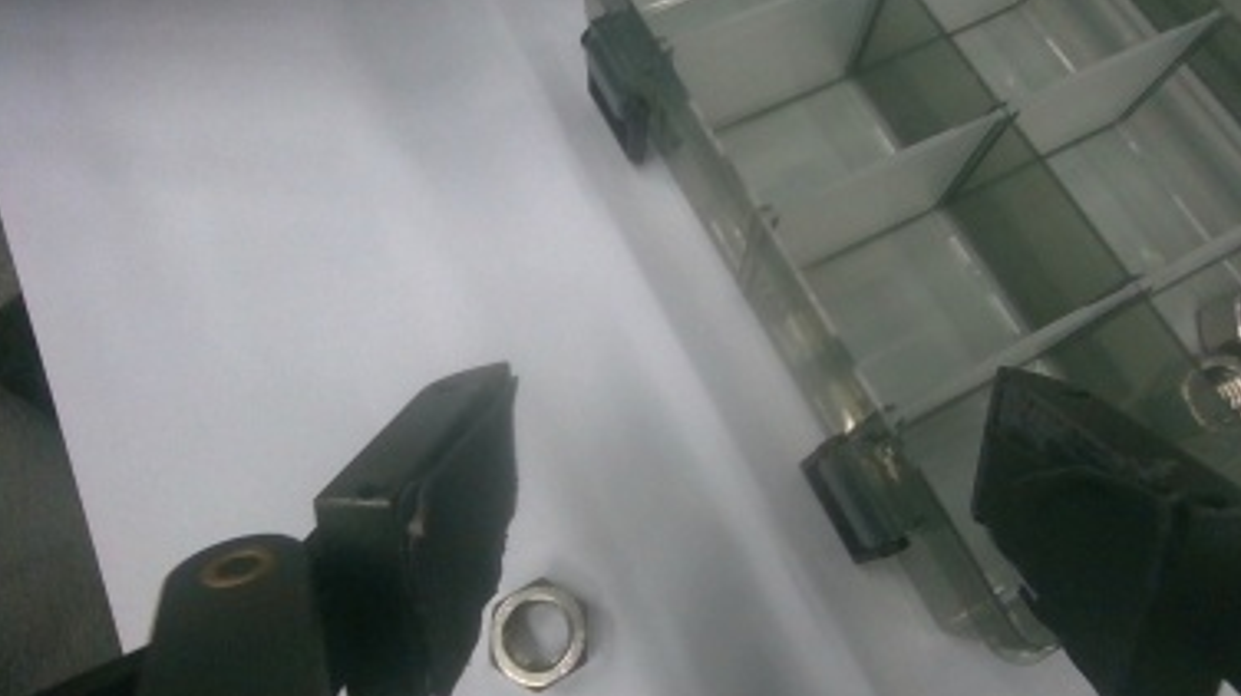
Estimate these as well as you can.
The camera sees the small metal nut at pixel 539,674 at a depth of 6 inches.
